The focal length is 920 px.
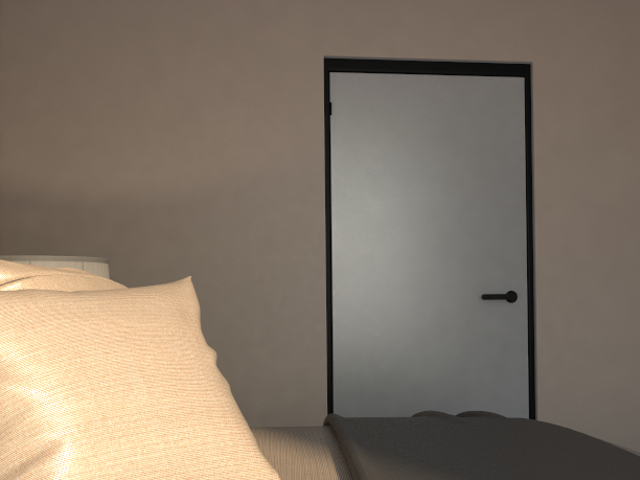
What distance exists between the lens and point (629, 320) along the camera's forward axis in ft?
14.1

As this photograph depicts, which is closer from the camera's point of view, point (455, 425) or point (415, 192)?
point (455, 425)

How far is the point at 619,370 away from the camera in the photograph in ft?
14.1

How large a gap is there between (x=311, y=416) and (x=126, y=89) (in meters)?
1.70

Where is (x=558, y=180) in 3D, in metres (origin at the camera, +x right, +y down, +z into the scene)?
(1.15, -0.29, 4.35)

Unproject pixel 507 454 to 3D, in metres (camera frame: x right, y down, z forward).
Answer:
(0.37, 0.43, 1.79)

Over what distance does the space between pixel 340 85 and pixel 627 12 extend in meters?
1.45

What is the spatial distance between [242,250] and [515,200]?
4.32 ft

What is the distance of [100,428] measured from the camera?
128 centimetres

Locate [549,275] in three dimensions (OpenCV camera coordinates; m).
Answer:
(1.10, 0.17, 4.31)

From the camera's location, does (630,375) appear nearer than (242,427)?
No

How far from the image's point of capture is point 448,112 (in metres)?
4.41

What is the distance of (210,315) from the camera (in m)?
4.27

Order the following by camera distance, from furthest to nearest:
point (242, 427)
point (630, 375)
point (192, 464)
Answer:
point (630, 375) → point (242, 427) → point (192, 464)

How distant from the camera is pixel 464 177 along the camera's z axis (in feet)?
14.4

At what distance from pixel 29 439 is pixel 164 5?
339cm

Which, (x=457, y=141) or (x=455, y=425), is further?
(x=457, y=141)

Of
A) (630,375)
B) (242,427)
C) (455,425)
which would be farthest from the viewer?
(630,375)

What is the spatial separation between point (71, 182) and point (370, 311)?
1.46 metres

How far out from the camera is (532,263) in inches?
172

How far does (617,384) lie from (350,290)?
1.37 m

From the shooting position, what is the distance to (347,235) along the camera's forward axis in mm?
4361

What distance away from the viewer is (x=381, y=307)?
4.34 m
